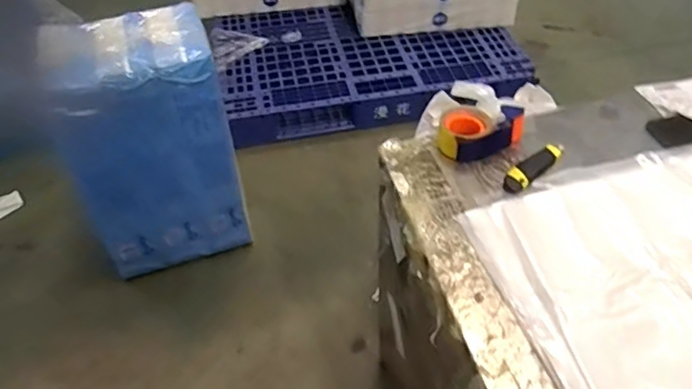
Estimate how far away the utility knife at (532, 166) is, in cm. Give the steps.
Opposite edges: (504, 190), (559, 145)
Physical size parallel to the image plane ≈ 12.3 cm
Apparent size = √((559 - 504)² + (190 - 145)²) = 71 px
Focal length ≈ 560 px
Distance = focal length · physical size / apparent size = 560 · 12.3 / 71 = 97.0 cm
